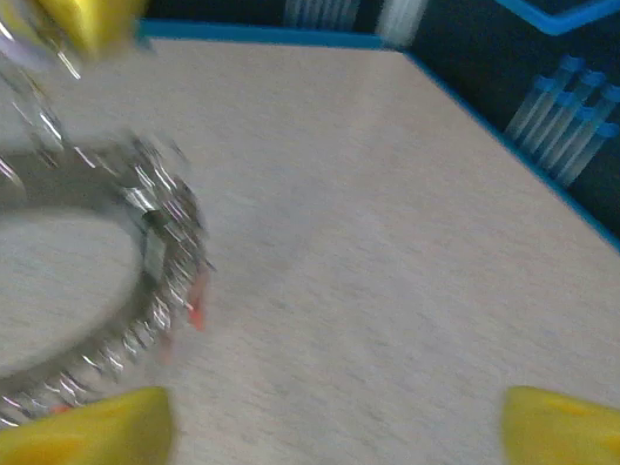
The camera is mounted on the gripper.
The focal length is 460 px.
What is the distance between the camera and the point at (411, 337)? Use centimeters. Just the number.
36.6
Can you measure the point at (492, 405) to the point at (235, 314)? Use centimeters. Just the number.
20.5
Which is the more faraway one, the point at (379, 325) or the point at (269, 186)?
point at (269, 186)
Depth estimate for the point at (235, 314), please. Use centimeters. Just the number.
34.4
